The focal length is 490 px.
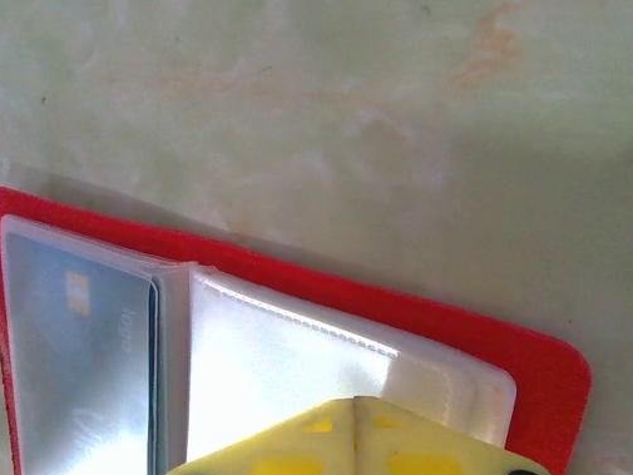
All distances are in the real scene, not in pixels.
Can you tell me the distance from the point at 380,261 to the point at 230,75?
0.051m

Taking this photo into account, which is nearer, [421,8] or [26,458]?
[421,8]

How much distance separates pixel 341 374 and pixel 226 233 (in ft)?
0.137

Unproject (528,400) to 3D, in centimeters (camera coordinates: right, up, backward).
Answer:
(3.7, -2.9, -8.4)

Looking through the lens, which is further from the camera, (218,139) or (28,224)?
(28,224)

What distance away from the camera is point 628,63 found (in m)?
0.069

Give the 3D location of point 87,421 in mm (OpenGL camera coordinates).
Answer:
(-63, -51, -138)

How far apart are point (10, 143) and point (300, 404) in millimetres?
116

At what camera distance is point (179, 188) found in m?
0.118

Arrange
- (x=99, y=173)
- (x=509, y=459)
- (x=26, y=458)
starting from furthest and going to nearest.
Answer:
(x=26, y=458) > (x=99, y=173) > (x=509, y=459)

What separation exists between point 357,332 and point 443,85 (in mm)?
48

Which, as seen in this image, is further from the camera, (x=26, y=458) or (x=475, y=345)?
(x=26, y=458)

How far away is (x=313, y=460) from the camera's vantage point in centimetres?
7.0

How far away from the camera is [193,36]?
0.352ft

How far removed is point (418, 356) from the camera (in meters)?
0.088

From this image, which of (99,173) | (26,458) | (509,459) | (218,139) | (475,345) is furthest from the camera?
(26,458)

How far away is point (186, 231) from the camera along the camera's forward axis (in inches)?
4.72

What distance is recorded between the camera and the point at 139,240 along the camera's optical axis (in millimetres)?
125

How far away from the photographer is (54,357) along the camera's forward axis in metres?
0.139

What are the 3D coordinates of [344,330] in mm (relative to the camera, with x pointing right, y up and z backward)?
(5, -18, -94)

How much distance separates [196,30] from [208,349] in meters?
0.070

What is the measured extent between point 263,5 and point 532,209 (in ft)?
0.213

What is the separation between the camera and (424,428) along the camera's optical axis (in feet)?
0.248
